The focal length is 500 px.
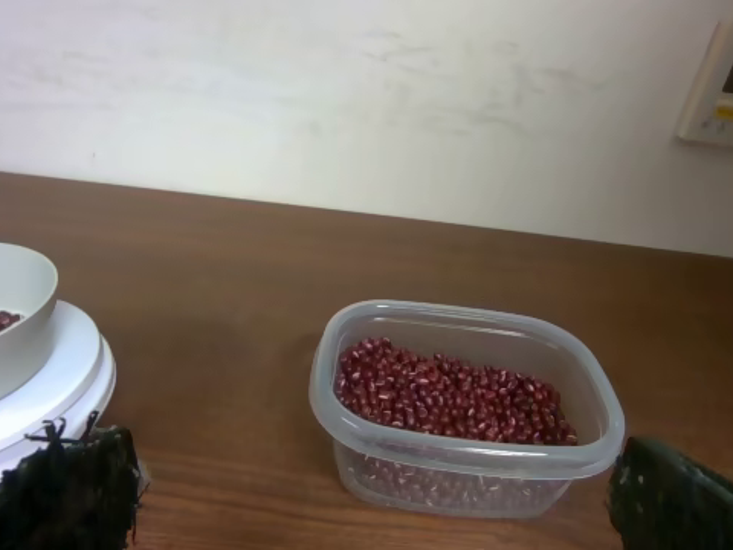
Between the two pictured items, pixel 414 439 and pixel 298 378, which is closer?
pixel 414 439

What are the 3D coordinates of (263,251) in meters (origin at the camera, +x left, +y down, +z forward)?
(0.106, -0.025, 0.518)

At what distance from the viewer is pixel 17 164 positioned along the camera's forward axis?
2.030ft

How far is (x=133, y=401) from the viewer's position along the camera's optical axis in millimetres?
324

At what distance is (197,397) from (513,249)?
0.39 metres

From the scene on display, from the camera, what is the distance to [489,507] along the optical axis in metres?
0.26

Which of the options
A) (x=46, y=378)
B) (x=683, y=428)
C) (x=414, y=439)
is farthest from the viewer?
(x=683, y=428)

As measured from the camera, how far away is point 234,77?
0.56m

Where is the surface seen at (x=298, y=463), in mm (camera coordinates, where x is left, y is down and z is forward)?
(40, 111, 294)

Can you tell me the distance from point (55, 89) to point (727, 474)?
0.73m

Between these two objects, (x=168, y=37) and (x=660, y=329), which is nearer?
(x=660, y=329)

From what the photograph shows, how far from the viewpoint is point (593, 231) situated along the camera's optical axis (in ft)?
2.04

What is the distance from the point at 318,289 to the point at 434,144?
239mm

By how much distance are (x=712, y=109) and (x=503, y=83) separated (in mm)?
232

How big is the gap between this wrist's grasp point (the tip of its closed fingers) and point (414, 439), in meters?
0.14

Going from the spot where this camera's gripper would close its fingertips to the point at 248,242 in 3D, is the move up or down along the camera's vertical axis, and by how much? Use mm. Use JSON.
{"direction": "up", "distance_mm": 70}

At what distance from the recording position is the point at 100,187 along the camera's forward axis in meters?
0.61

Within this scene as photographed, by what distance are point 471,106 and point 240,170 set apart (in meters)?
0.28

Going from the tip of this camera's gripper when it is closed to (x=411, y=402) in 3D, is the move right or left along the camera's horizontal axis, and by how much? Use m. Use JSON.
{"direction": "right", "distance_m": 0.023}

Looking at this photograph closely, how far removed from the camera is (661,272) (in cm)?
56.7

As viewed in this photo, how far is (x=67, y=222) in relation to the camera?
526 millimetres

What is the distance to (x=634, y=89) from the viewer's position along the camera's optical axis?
0.54 m

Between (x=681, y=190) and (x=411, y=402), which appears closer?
(x=411, y=402)

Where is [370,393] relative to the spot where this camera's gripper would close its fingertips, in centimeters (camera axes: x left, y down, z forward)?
(0.0, 3.1, 18.1)

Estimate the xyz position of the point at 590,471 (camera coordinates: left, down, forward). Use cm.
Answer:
(-10.4, 9.1, 22.5)

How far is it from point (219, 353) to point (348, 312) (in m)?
0.13

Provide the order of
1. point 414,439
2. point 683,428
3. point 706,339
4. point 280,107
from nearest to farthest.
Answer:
point 414,439, point 683,428, point 706,339, point 280,107
